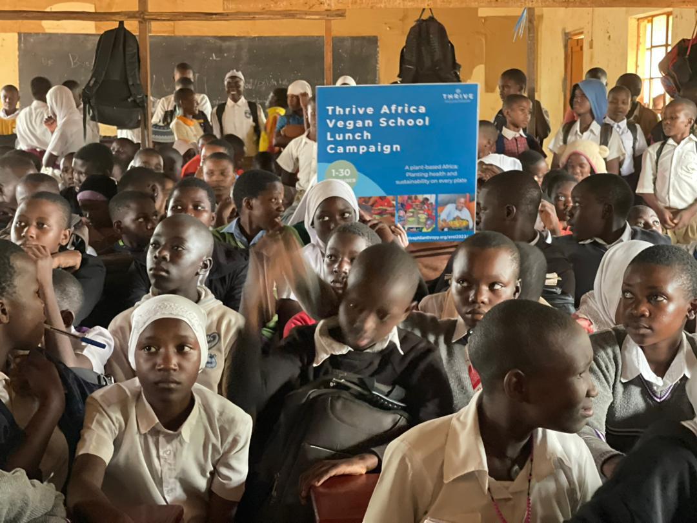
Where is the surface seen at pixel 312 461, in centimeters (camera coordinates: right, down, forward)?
(-9, 49, 237)

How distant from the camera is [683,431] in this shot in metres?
1.79

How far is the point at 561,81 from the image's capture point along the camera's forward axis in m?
13.5

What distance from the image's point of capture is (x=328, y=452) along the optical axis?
7.82ft

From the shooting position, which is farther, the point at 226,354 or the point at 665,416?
the point at 226,354

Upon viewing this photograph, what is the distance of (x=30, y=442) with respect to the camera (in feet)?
7.47

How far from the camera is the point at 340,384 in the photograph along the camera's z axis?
2.46m

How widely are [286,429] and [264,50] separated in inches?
456

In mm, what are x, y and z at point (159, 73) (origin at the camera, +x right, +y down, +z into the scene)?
(-2618, -2600, 13328)

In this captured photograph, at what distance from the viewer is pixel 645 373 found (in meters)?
2.56

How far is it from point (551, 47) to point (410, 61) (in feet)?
20.0

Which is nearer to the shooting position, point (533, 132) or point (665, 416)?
point (665, 416)

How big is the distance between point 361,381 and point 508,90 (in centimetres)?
662

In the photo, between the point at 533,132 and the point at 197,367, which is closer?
the point at 197,367

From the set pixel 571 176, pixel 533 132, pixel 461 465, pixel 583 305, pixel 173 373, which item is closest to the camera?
pixel 461 465

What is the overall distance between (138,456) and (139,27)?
6.35m

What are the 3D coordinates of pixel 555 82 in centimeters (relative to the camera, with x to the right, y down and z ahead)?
(294, -252, 1359)

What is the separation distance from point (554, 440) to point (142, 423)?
3.37ft

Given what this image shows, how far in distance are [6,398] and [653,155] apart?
18.2 feet

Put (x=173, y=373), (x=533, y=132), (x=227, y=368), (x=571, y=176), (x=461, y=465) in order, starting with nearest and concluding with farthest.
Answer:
1. (x=461, y=465)
2. (x=173, y=373)
3. (x=227, y=368)
4. (x=571, y=176)
5. (x=533, y=132)

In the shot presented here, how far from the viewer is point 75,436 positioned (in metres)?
2.44

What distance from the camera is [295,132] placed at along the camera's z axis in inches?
327

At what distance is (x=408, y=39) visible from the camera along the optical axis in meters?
8.37
